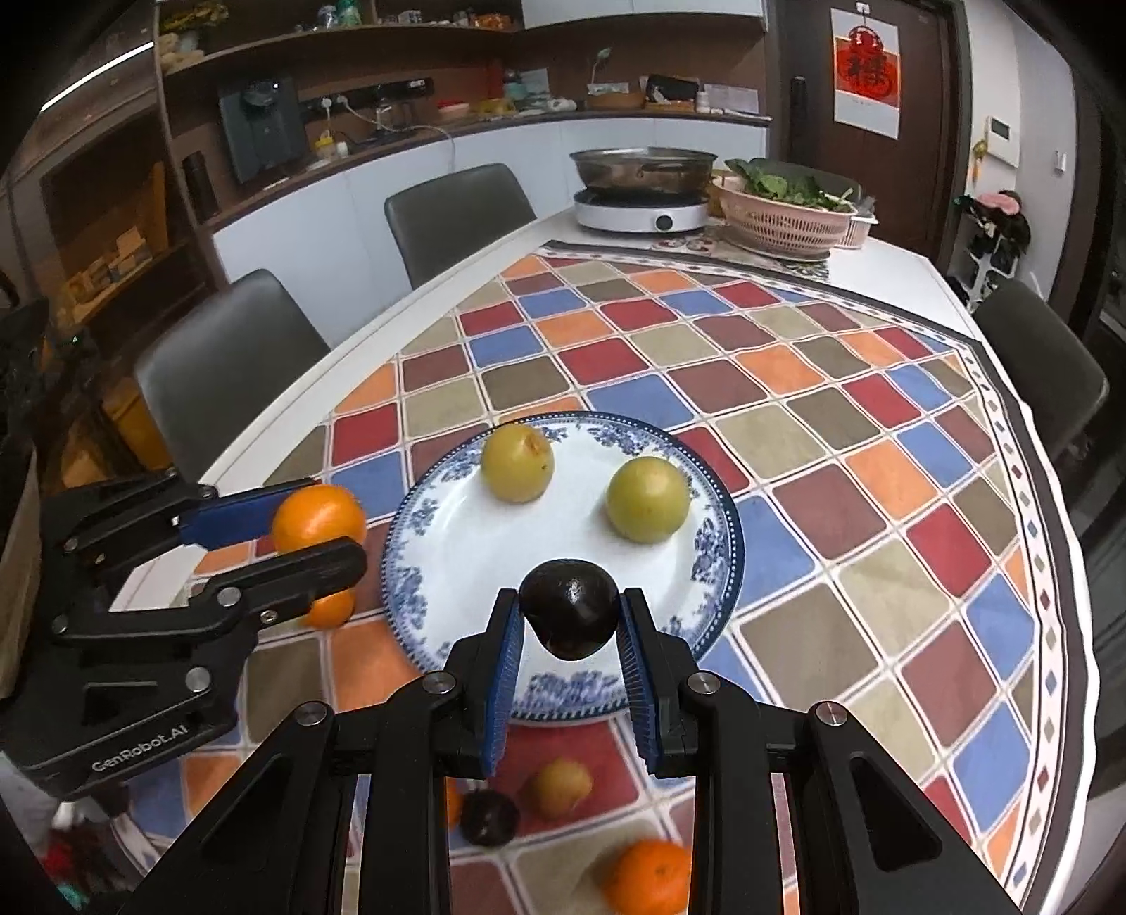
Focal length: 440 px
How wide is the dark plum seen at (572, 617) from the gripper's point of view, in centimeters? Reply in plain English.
The width of the dark plum seen at (572, 617) is 2.5 cm.
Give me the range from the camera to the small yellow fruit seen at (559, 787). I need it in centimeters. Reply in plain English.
The small yellow fruit seen at (559, 787) has a depth from the camera of 15.3 cm.
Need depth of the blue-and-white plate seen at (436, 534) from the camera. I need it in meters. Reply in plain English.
The estimated depth of the blue-and-white plate seen at (436, 534) from the camera is 0.270 m.
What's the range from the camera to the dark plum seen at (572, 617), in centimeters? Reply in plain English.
The range from the camera to the dark plum seen at (572, 617) is 10.6 cm.
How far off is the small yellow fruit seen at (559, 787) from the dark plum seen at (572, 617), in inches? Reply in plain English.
The distance separating the dark plum seen at (572, 617) and the small yellow fruit seen at (559, 787) is roughly 4.2 in.
